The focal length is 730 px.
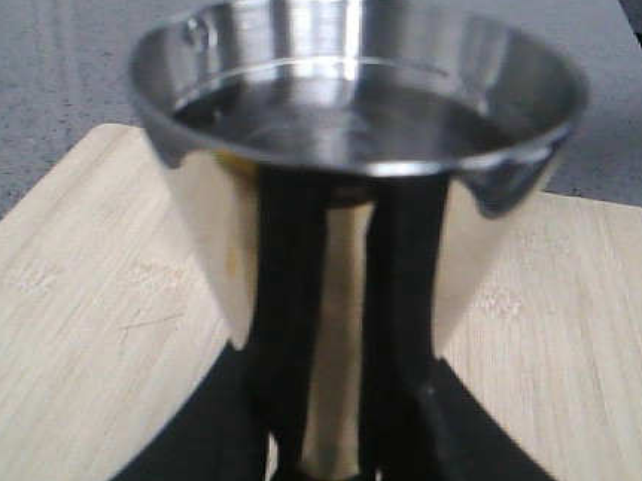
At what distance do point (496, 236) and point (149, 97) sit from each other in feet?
0.133

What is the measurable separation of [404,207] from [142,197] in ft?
0.832

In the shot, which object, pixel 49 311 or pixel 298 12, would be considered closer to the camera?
pixel 298 12

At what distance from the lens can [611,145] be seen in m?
0.422

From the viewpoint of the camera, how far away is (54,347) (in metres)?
0.233

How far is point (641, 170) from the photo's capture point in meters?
0.400

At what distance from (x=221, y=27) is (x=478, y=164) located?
48 millimetres

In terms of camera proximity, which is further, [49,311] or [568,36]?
[568,36]

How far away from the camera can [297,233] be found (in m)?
0.064

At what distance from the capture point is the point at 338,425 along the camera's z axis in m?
0.088

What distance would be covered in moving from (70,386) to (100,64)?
0.282 metres

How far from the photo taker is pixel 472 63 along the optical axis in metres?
0.096

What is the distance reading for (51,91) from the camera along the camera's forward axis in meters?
0.414

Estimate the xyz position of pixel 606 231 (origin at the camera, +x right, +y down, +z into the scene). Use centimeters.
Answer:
(12.1, -0.4, 31.2)

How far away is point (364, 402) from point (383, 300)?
0.018m

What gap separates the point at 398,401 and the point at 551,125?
0.120ft

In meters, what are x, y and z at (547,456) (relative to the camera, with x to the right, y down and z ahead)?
(0.064, 0.061, 0.215)

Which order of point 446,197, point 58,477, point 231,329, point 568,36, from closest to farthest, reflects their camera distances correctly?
1. point 446,197
2. point 231,329
3. point 58,477
4. point 568,36

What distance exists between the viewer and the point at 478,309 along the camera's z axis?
26.4 cm

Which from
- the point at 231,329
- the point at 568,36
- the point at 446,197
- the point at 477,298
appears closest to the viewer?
the point at 446,197

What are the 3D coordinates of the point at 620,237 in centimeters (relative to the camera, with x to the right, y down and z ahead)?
(12.6, -0.1, 30.9)

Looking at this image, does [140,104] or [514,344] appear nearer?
[140,104]

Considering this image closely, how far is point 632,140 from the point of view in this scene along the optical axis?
0.430m
